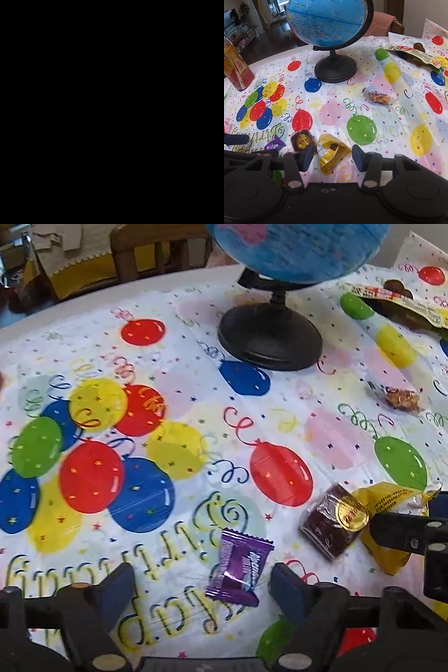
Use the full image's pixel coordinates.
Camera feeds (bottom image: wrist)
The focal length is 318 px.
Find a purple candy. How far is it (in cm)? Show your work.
Position in the image: (240, 569)
Edges: (230, 603), (249, 535)
Size in pixels = √((249 - 230)² + (603 - 535)²) = 71 px
True size ≈ 3.9 cm
Depth = focal length × true size / size in pixels = 318 × 3.9 / 71 = 17.5 cm
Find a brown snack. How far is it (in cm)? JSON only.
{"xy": [333, 520], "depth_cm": 16.1}
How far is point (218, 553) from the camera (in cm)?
17.7
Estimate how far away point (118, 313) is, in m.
0.28
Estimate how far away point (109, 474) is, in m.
0.20
